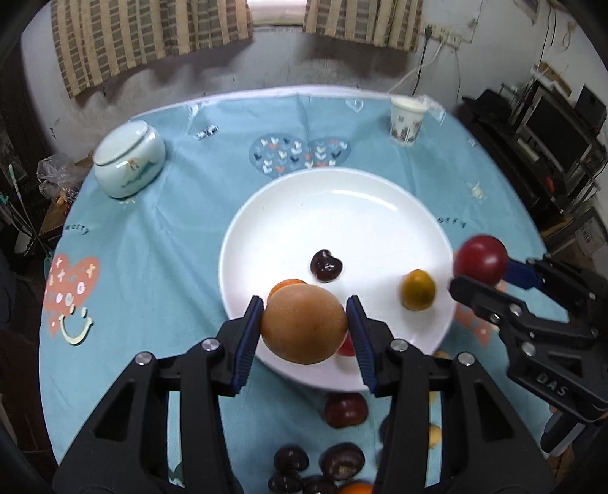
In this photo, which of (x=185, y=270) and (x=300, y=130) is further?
(x=300, y=130)

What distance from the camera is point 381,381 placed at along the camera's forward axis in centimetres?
6.3

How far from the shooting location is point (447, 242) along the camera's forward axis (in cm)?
24.0

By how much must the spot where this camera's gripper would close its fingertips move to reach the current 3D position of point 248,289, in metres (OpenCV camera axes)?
(-0.055, 0.014, 0.095)

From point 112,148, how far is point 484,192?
24.83 inches

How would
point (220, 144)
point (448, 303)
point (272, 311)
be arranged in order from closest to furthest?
point (272, 311)
point (448, 303)
point (220, 144)

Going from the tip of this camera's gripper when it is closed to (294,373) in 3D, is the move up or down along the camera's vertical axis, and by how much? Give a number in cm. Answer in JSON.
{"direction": "down", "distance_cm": 7.5}

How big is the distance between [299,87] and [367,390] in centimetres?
59.4

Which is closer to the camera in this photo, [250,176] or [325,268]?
[325,268]

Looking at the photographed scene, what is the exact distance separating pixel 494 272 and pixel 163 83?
3.828 ft

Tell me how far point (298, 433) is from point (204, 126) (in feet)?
1.638

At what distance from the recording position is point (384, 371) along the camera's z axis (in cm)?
6.7

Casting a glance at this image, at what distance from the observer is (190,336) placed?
20.4cm

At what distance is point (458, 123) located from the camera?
454 millimetres

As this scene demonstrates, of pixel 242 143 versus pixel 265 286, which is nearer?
pixel 265 286

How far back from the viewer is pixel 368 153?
0.363 metres

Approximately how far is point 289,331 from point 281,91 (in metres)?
0.538

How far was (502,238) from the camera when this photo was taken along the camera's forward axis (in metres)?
0.283

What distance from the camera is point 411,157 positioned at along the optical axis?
1.209 feet

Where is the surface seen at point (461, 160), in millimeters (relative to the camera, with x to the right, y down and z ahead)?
(317, -161, 372)

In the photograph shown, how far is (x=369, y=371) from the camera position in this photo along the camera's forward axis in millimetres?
73

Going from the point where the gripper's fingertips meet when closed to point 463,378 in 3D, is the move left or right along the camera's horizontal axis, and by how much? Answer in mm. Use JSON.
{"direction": "right", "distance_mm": 52}

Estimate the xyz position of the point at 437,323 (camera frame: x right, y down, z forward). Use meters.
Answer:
(0.137, 0.084, 0.200)

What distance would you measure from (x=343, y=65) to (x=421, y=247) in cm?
93.4

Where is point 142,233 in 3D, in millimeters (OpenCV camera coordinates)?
(-217, -10, 261)

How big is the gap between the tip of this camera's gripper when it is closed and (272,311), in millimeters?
28

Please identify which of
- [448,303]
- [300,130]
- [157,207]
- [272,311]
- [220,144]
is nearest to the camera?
[272,311]
